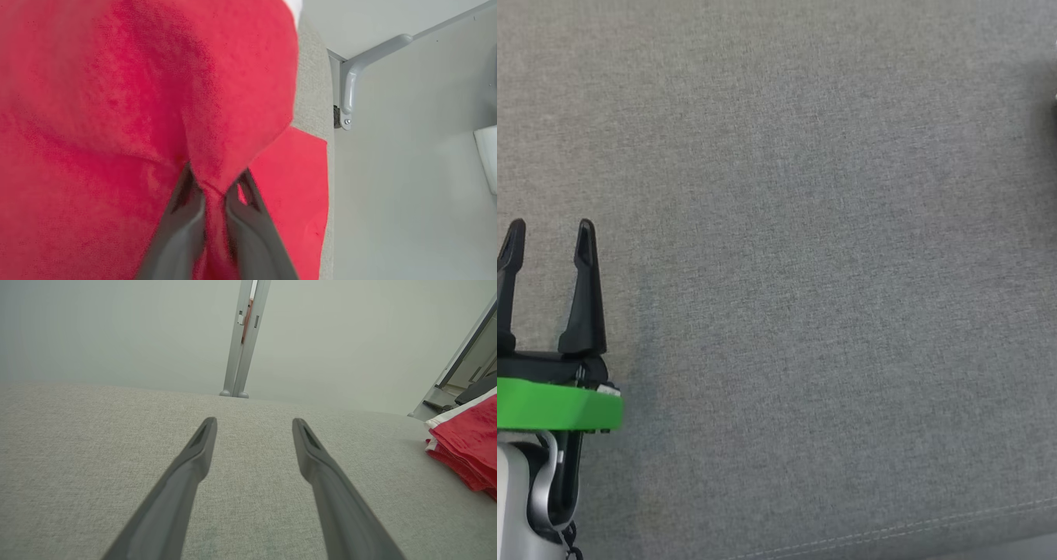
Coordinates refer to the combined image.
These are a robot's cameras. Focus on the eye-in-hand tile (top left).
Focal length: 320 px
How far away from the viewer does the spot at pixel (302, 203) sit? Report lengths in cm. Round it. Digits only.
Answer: 28
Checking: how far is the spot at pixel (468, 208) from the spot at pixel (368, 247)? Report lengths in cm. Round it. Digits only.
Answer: 64
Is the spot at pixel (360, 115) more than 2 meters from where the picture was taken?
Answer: no
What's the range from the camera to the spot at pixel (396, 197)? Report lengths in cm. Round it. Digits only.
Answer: 112
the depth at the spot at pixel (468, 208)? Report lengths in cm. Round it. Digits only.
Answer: 138
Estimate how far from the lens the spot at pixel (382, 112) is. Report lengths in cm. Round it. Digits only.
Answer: 118
